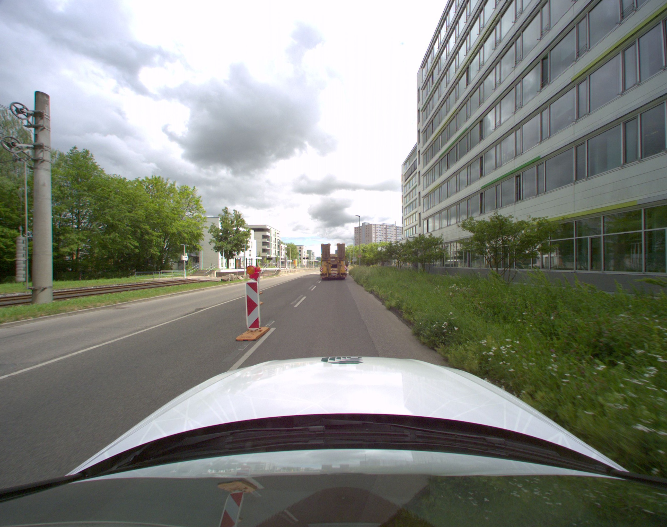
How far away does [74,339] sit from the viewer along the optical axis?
544 centimetres

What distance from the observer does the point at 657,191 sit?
10156 mm

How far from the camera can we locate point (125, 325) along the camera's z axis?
6.68 meters

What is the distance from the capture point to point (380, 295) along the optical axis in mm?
10266

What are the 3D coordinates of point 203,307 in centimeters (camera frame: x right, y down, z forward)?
(-512, 171, 951)

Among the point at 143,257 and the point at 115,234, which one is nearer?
the point at 115,234

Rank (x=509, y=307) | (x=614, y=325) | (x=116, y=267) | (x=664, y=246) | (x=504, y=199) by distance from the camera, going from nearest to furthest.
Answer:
(x=614, y=325) < (x=509, y=307) < (x=664, y=246) < (x=504, y=199) < (x=116, y=267)

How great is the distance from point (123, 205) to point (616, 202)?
4598 cm

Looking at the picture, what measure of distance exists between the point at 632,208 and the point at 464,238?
7.38 m

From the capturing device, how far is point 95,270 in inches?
1339

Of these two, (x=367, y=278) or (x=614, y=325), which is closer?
(x=614, y=325)

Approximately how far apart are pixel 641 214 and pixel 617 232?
3.70 feet

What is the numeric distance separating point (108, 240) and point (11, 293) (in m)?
17.6

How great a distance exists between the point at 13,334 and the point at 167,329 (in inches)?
141

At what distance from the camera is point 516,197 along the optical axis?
18.1 meters

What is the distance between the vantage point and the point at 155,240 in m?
38.8

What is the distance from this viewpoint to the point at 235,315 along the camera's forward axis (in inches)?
306

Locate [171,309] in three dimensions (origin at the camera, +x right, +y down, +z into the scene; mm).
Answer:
(-6103, 1725, 9149)

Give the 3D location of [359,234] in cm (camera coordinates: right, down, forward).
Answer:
(300, -390, 3552)

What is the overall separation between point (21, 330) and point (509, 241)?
14829 mm

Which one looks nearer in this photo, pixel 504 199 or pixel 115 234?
pixel 504 199

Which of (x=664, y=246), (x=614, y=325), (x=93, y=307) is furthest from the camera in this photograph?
(x=664, y=246)

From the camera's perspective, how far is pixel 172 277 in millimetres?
33070
